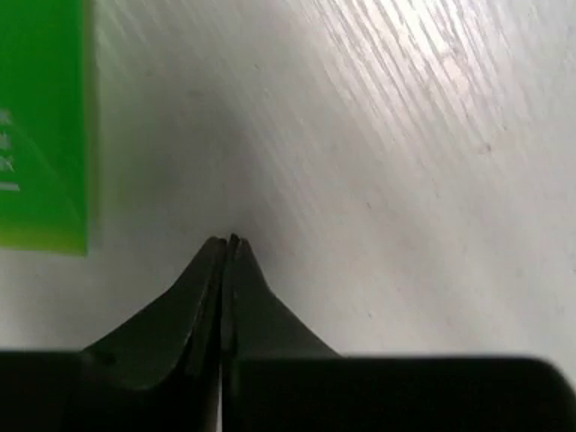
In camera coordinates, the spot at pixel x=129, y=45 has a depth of 13 centimetres.
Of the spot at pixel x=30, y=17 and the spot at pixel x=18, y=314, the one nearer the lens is the spot at pixel x=30, y=17.
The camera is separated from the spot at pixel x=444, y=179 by 15 centimetres.
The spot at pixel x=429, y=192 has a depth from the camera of 15 centimetres.
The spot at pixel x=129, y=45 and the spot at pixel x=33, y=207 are 4 centimetres apart.
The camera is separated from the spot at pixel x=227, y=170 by 14 centimetres.
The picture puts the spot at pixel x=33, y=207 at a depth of 13 centimetres.
